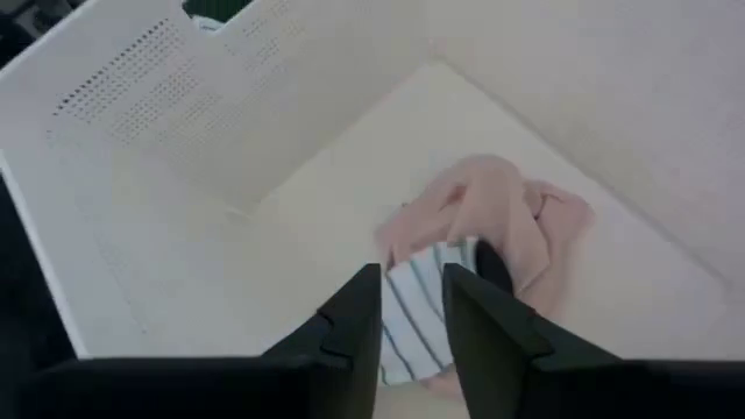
What advance is still needed to bring the fingertips level with the striped pale sock located at (x=413, y=307)? No need to be exact. Don't use digits. one hundred thirty-five millimetres
Looking at the image, does the striped pale sock located at (x=413, y=307) sit to the right of the end effector? Yes or no? yes
Report the striped pale sock located at (x=413, y=307)'s offset above or below the gripper's aim line in the gripper's frame. No need to be exact. Don't use digits. down by one hundred five millimetres
